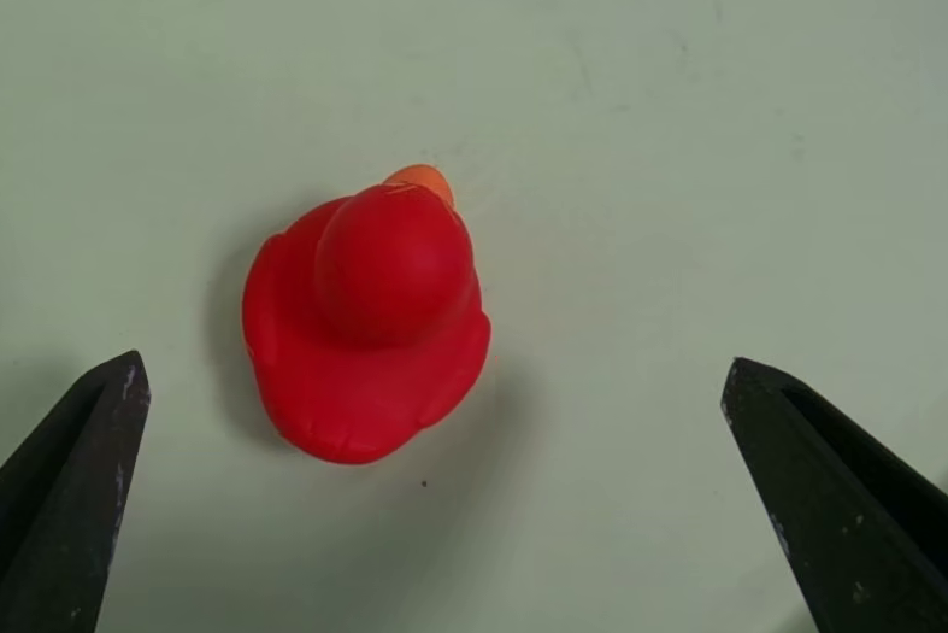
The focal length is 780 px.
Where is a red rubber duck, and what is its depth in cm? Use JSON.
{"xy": [365, 327], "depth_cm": 12.7}
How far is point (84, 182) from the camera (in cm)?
15.4
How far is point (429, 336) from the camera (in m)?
0.132
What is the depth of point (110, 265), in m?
0.155
